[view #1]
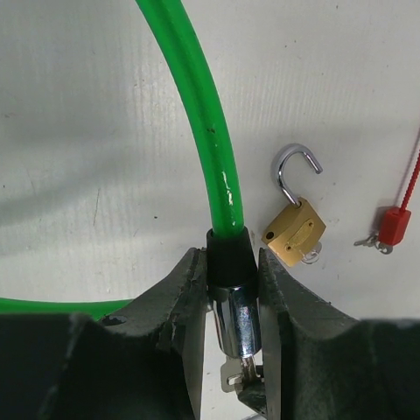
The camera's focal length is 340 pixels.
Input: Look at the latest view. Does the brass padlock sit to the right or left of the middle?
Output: right
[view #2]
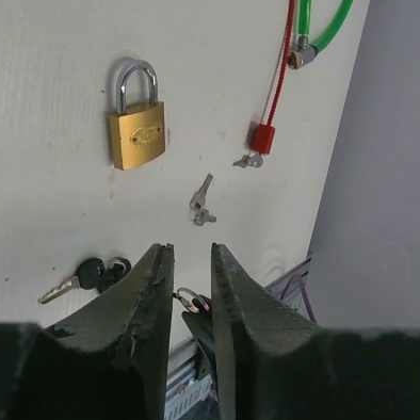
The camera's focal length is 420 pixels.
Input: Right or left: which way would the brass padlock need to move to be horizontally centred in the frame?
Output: right
